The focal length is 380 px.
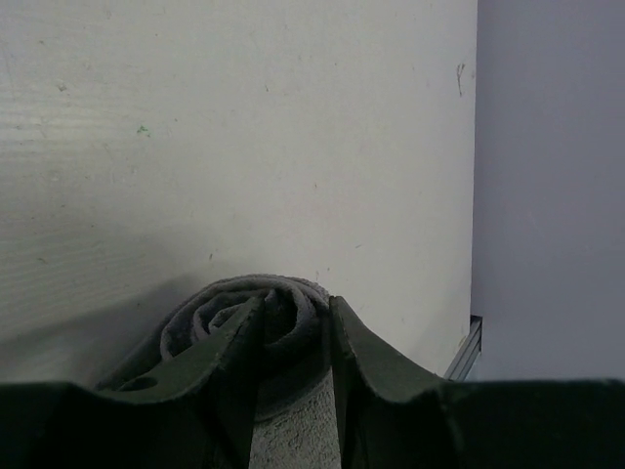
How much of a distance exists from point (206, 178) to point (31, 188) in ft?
0.25

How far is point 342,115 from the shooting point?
11.61 inches

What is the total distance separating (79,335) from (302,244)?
0.15 m

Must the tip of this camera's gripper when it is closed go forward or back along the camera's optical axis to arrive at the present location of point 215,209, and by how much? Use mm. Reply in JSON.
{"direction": "forward", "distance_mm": 53}

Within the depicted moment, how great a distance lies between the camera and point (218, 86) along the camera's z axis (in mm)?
196

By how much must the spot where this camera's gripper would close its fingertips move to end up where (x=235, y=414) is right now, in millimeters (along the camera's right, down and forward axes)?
(-11, 17, -60)

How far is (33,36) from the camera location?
0.427 ft

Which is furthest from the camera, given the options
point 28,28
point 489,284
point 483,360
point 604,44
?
point 483,360

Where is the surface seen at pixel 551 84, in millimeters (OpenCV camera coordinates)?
(364, -240, 589)

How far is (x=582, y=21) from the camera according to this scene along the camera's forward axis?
551 mm

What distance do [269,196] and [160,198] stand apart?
0.240ft

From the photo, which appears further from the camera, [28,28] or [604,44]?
[604,44]

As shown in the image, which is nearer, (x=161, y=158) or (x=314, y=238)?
(x=161, y=158)

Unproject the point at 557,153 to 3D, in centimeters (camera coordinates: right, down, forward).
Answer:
(38.4, -13.5, 60.8)

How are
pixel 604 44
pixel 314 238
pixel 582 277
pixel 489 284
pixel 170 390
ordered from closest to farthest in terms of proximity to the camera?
pixel 170 390 → pixel 314 238 → pixel 604 44 → pixel 582 277 → pixel 489 284

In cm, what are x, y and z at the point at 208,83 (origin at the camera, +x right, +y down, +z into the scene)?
(-5.6, -7.8, 19.1)

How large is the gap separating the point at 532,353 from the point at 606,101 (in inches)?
17.64

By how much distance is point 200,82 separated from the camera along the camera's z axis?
0.19 m

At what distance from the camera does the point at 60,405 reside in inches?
1.29

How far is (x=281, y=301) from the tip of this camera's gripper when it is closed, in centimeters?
1.0

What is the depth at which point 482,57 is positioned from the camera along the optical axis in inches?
24.87

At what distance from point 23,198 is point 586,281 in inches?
29.48

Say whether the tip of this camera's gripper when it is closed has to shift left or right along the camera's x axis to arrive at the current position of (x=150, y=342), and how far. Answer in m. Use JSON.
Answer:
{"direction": "left", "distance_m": 0.068}

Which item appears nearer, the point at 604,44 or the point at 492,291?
the point at 604,44

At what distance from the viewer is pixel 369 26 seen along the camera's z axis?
0.32 metres

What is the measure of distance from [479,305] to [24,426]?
31.53 inches

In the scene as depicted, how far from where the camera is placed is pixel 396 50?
1.197 feet
